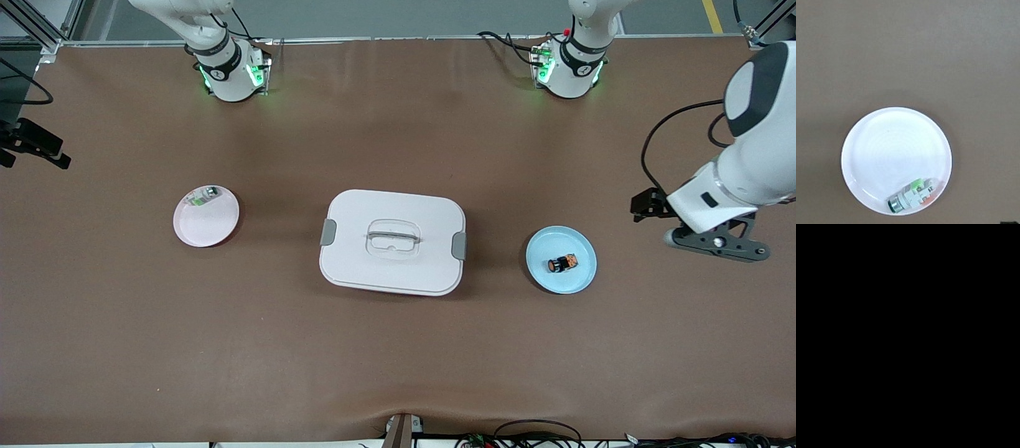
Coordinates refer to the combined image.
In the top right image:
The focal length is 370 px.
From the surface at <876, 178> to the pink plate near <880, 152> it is 47mm.
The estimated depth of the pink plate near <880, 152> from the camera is 634mm.
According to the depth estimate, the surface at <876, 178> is 639mm from the camera.
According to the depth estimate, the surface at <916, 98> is 622mm from the camera.
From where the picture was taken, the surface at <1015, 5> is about 595mm away.
